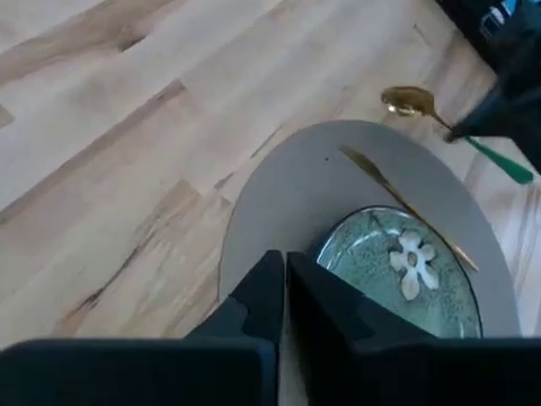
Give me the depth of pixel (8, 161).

The distance from the camera to pixel (8, 161) is 23.8 cm.

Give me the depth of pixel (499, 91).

The distance from the camera to pixel (499, 91) is 37.8 cm.

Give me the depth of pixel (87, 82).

The distance from the camera to pixel (87, 82) is 27.9 cm.

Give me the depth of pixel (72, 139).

The distance from the camera to pixel (72, 139) is 26.2 cm.

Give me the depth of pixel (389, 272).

The distance from the camera to pixel (389, 272) is 36.1 cm.

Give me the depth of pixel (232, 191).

The distance from the camera to pixel (232, 191) is 31.4 cm.

